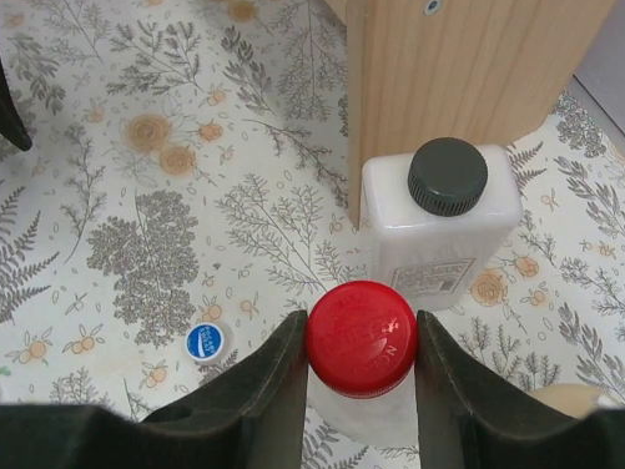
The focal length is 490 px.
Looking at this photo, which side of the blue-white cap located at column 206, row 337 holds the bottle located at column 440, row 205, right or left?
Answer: right
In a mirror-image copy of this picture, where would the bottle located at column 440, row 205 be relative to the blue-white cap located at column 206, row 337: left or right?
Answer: left
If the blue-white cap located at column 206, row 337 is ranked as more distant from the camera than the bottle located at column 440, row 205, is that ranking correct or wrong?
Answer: correct
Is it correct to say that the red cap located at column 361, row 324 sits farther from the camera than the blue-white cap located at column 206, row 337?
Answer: no
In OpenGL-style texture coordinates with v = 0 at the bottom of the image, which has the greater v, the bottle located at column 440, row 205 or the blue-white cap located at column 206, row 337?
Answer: the bottle
